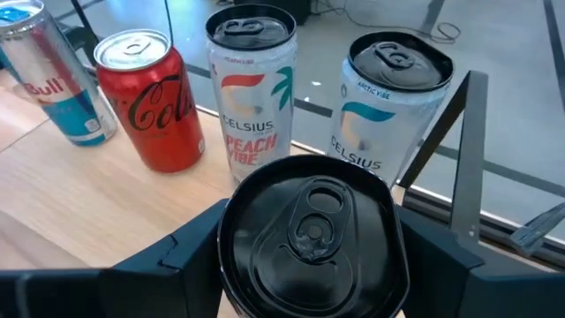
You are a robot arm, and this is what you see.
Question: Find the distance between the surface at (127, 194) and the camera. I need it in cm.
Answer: 27.6 cm.

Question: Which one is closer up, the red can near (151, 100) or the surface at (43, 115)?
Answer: The red can near (151, 100).

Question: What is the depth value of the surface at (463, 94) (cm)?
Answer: 18.3 cm.

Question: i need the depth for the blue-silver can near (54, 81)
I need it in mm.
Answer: 250 mm.

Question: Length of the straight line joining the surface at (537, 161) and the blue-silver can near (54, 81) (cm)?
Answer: 197.4 cm.

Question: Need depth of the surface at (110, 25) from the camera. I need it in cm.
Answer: 232.6 cm.

